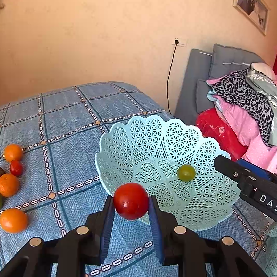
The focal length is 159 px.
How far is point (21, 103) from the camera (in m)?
0.406
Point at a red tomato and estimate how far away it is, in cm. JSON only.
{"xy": [130, 200], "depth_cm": 11.1}
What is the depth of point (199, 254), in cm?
5.6
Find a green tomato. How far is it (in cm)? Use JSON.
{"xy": [186, 172], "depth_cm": 23.9}
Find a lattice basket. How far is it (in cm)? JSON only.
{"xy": [205, 211], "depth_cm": 19.8}
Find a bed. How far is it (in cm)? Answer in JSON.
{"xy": [71, 133], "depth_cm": 31.5}
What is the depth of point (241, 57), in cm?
112.0
